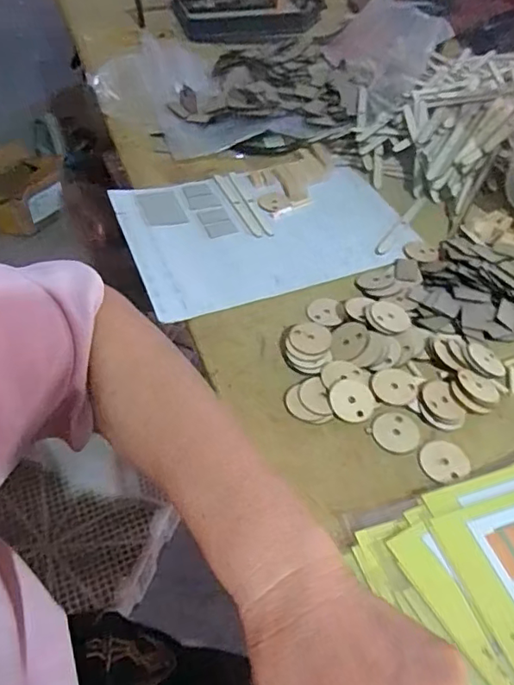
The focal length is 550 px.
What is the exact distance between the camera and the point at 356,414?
16.43 inches

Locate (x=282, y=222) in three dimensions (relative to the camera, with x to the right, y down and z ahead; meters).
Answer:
(0.028, -0.131, 0.596)

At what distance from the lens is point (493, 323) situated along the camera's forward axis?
0.480 metres

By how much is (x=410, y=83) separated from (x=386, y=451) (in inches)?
20.64

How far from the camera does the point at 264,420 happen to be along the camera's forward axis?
1.381 feet

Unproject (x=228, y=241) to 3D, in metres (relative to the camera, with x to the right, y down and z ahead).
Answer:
(-0.030, -0.105, 0.573)

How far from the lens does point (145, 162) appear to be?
2.297ft

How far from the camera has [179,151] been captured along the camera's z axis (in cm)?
68.6

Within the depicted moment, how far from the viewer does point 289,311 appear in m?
0.500

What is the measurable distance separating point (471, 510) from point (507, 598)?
0.182 feet

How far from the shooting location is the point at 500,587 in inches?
12.97

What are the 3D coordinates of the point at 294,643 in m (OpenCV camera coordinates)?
(0.016, 0.127, 0.231)

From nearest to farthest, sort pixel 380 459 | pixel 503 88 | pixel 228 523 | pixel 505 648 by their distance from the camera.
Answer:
pixel 228 523, pixel 505 648, pixel 380 459, pixel 503 88

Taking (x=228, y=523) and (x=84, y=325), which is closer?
(x=228, y=523)

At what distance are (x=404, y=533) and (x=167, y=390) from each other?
178 mm

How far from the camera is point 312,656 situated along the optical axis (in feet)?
0.738

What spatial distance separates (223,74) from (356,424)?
630 mm

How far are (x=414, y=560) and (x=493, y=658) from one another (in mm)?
64

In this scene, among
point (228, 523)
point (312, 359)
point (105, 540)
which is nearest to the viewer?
point (228, 523)

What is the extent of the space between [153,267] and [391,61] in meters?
0.502

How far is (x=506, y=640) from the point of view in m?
0.309

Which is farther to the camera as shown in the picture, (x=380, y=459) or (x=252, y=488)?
(x=380, y=459)

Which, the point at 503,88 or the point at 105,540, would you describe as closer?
the point at 503,88
